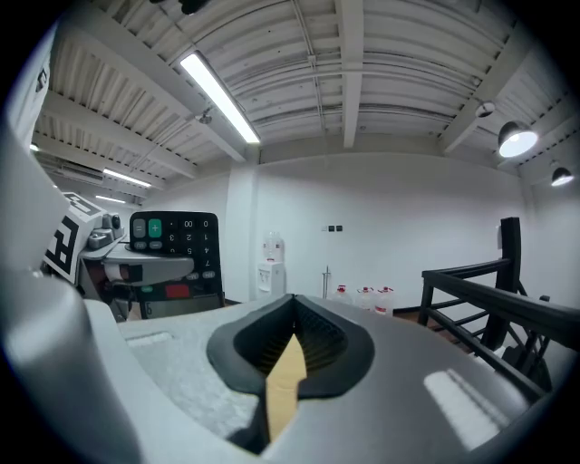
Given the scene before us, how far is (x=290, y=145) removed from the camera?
6.907 feet

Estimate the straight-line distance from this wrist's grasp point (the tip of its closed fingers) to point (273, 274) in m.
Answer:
1.772

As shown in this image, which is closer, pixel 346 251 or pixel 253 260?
pixel 346 251

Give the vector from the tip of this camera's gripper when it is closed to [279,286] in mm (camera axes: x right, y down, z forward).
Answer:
(-198, 767, 1754)

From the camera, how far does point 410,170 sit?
1602 millimetres

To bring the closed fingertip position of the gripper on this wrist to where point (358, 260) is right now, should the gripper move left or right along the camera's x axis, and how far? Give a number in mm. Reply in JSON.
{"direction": "right", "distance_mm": 906}

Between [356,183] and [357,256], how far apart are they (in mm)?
1051

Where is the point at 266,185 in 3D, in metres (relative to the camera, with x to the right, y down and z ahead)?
(-0.453, -0.746, 2.200)

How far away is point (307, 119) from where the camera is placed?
1.620m

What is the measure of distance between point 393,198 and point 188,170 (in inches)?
156.25

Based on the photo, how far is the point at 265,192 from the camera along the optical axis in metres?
2.193

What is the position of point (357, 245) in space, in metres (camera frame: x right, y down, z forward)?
(0.888, 0.216, 1.795)

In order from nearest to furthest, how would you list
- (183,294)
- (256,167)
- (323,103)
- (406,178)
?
(183,294) → (323,103) → (406,178) → (256,167)

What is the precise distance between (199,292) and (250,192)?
2.151 metres

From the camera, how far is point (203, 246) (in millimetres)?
144

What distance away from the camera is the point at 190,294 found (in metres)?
0.131

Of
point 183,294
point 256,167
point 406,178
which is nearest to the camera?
point 183,294

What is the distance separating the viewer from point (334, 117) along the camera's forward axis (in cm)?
155.4

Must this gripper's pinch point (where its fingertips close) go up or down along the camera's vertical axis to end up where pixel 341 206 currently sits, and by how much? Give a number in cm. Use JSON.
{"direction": "up", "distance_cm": 39.4}

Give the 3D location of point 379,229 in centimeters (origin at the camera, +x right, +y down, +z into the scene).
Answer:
(119.2, 0.1, 172.5)

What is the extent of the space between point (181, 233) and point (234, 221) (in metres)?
2.169

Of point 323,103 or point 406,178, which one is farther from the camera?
point 406,178

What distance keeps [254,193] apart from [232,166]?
73.8 centimetres

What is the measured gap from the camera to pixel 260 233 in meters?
2.150

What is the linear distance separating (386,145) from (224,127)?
245.8 centimetres

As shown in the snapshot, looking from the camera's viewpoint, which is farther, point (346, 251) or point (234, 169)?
point (234, 169)

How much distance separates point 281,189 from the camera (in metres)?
2.136
